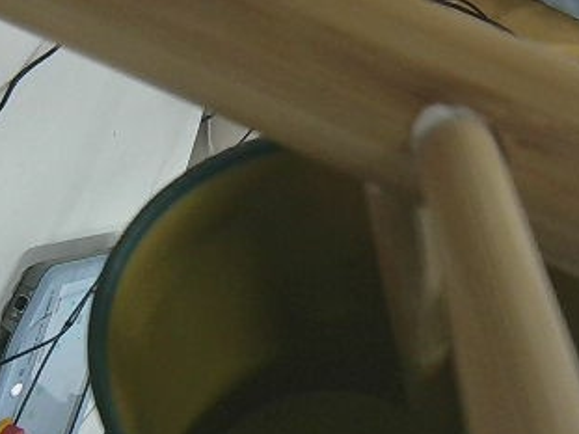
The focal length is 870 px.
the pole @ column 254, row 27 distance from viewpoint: 10.7 centimetres
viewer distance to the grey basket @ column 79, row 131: Not in view
